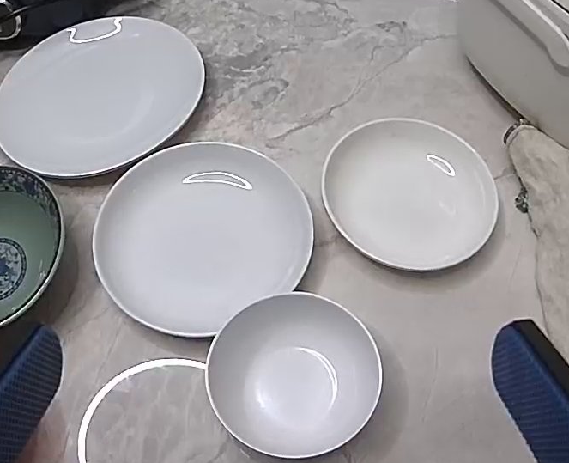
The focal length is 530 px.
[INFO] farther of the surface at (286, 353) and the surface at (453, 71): surface at (453, 71)
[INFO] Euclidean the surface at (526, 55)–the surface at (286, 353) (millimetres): 318
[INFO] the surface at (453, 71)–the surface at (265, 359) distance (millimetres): 366
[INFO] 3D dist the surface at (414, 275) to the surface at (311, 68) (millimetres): 247
